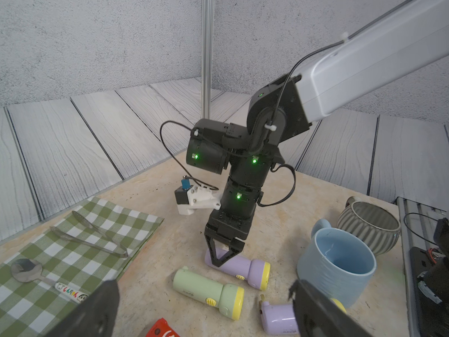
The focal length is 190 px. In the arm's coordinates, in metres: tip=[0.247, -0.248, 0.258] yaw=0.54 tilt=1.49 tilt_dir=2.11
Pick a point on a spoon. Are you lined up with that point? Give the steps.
Spoon: pixel (25, 271)
Going straight down, the gripper lands: below the picture
Error right in the picture ≈ -0.305 m
Error up in the picture ≈ 0.148 m
Picture right, in the arm's axes = (cos(yaw), sin(yaw)) = (cos(0.54), sin(0.54)) = (0.858, 0.514)
Picture up, in the arm's axes = (-sin(yaw), cos(yaw)) = (-0.514, 0.858)
Move = error right × picture right + error up × picture up = -0.305 × (0.858, 0.514) + 0.148 × (-0.514, 0.858) = (-0.338, -0.030) m
New position = tip + move = (0.247, -0.248) + (-0.338, -0.030) = (-0.091, -0.278) m
Length of the move = √((-0.338)² + (-0.030)²) = 0.339 m
Lined up (within 0.02 m)? 0.339 ≥ 0.02, so no
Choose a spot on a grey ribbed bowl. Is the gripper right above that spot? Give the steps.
Grey ribbed bowl: pixel (370, 227)
Going straight down, the gripper lands: below the picture
Error right in the picture ≈ 0.339 m
Error up in the picture ≈ 0.212 m
Picture right, in the arm's axes = (cos(yaw), sin(yaw)) = (cos(0.54), sin(0.54)) = (0.858, 0.514)
Picture up, in the arm's axes = (-sin(yaw), cos(yaw)) = (-0.514, 0.858)
Move = error right × picture right + error up × picture up = 0.339 × (0.858, 0.514) + 0.212 × (-0.514, 0.858) = (0.182, 0.356) m
New position = tip + move = (0.247, -0.248) + (0.182, 0.356) = (0.429, 0.108) m
Length of the move = √(0.182² + 0.356²) = 0.400 m
Lined up (within 0.02 m)? 0.400 ≥ 0.02, so no
